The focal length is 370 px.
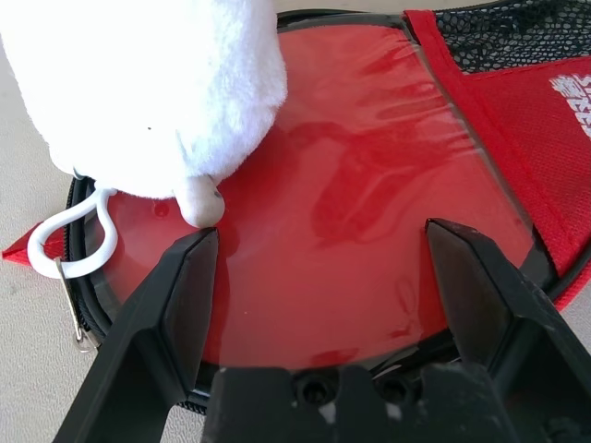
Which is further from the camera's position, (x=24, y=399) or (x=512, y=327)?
(x=24, y=399)

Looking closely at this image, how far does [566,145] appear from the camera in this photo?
142 millimetres

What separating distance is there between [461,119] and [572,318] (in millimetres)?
86

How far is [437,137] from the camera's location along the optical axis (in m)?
0.15

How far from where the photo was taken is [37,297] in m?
0.13

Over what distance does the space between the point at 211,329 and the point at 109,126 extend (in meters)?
0.07

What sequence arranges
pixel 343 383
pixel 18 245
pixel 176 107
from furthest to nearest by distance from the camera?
pixel 18 245, pixel 176 107, pixel 343 383

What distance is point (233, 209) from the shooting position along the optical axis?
0.461 ft

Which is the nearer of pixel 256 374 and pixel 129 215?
pixel 256 374

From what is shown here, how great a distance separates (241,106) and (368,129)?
2.48 inches

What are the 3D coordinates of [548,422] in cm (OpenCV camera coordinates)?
(4.5, 3.5, 6.4)

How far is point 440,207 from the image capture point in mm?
137

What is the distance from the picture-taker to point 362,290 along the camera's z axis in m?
0.13

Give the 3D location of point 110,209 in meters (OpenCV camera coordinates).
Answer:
(-0.075, -0.006, 0.147)

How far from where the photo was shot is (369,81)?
0.16m

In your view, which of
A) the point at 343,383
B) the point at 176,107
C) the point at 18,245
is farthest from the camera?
the point at 18,245

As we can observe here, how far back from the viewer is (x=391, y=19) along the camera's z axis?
0.18 m

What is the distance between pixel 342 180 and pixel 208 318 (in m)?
0.07

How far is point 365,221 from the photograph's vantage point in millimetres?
136

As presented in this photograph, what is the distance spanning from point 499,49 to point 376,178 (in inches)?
3.79

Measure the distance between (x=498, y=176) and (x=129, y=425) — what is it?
0.471ft

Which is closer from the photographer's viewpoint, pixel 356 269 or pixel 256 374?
pixel 256 374

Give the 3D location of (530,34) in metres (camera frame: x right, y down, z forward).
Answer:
(0.110, -0.089, 0.171)
